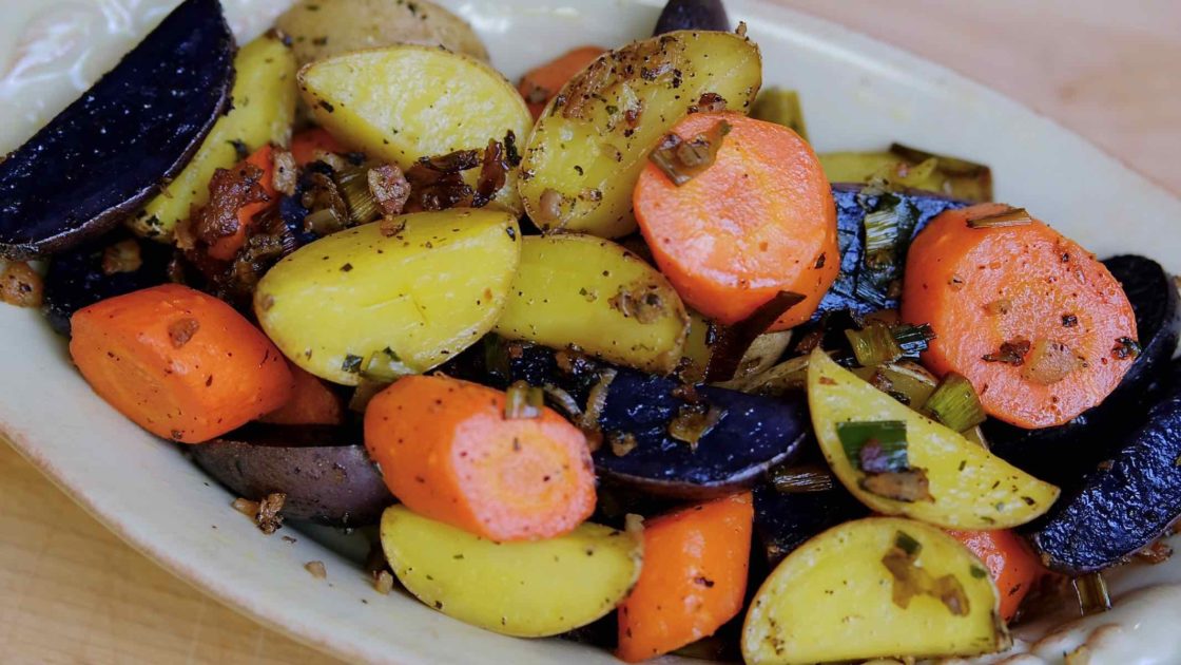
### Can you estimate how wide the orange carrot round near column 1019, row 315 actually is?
To fit around the orange carrot round near column 1019, row 315, the fingers should spread 1.4in.

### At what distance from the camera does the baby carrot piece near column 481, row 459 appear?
The camera is separated from the baby carrot piece near column 481, row 459 by 9.2in.

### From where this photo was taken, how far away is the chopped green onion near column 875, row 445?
The chopped green onion near column 875, row 445 is at a depth of 9.7in.

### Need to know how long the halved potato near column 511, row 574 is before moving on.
At full length, the halved potato near column 511, row 574 measures close to 1.8in.

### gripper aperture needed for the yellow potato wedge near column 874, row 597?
Measured across, the yellow potato wedge near column 874, row 597 comes to 1.0in.

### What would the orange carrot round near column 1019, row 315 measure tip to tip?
The overall length of the orange carrot round near column 1019, row 315 works out to 2.0in.

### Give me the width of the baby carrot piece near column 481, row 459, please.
The estimated width of the baby carrot piece near column 481, row 459 is 1.0in.

